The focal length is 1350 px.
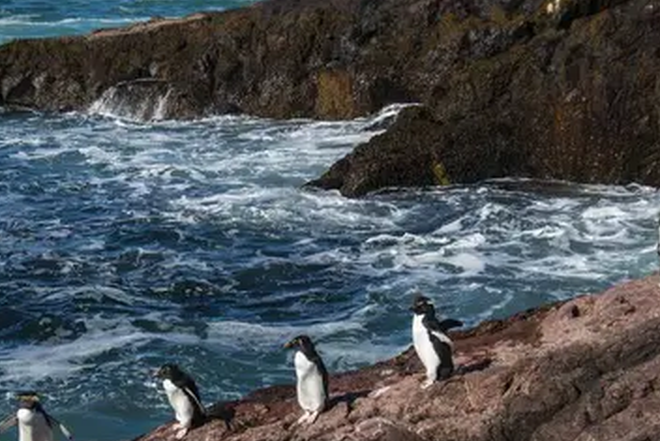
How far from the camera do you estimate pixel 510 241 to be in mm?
21613

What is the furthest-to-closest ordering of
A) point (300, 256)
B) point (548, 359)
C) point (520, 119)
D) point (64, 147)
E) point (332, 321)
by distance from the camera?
1. point (64, 147)
2. point (520, 119)
3. point (300, 256)
4. point (332, 321)
5. point (548, 359)

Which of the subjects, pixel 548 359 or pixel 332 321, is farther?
pixel 332 321

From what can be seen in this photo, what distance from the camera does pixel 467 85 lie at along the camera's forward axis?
2631cm

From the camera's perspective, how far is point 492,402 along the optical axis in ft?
32.4

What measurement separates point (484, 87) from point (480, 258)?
20.6ft

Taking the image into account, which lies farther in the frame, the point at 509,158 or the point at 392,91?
the point at 392,91

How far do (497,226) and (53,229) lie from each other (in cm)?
776

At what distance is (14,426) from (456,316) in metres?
6.29

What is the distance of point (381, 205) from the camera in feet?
78.6

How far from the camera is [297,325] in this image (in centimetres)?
1801

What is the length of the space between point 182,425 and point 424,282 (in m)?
9.22

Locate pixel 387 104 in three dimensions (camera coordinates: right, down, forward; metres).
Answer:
(1.32, -2.68, 31.31)

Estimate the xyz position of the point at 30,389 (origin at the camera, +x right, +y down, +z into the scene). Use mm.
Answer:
(-3527, 1989, 15744)

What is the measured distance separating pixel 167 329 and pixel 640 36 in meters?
11.9

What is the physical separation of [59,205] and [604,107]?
1031cm

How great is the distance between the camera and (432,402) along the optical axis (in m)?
10.1

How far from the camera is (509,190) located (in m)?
24.5

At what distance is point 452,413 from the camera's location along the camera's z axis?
32.4 feet

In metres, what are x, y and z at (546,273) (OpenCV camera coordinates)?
(3.18, 0.77, 19.94)

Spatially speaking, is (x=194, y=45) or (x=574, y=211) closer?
(x=574, y=211)

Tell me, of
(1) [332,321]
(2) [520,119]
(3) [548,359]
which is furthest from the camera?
(2) [520,119]

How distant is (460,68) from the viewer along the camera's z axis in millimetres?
27225
